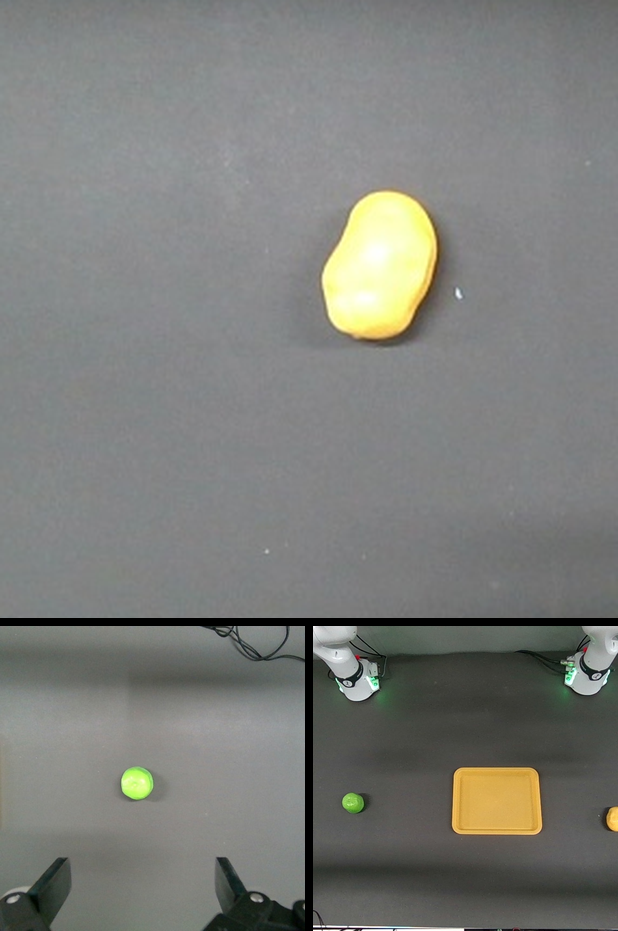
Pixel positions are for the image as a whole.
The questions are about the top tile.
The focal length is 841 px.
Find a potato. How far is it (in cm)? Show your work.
Pixel: (378, 262)
Edge pixels: (348, 335), (415, 200)
Size in the image = sqrt((415 - 348)**2 + (335 - 200)**2) = 151 px
True size ~ 9.5 cm
Depth = focal length * true size / size in the image = 841 * 9.5 / 151 = 52.9 cm
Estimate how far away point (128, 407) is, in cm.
57.5
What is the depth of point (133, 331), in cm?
56.9
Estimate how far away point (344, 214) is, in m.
0.561
